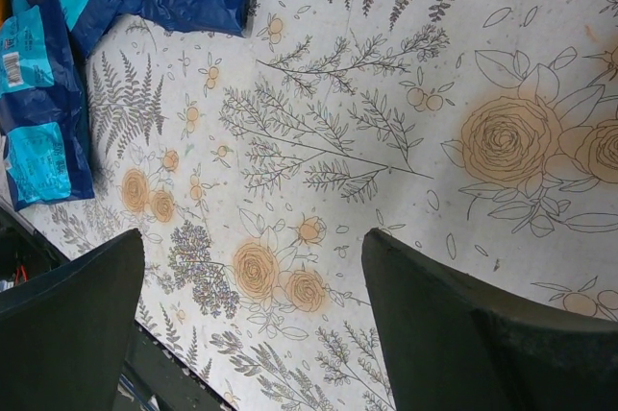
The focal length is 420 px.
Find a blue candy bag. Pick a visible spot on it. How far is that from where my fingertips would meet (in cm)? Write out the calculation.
Where the fingertips would meet: at (252, 236), depth ≈ 14.9 cm
Blue candy bag: at (34, 80), depth ≈ 39.6 cm
Forward = object depth - fingertip depth = 39.6 - 14.9 = 24.7 cm
Right of the fingertips ≈ -21.1 cm
Down from the fingertips ≈ -11.9 cm
Total distance = √(forward² + right² + down²) = √(24.7² + (-21.1)² + (-11.9)²) = 34.6 cm
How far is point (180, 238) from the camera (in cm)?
33.7
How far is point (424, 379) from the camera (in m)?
0.094
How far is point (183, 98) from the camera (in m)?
0.328
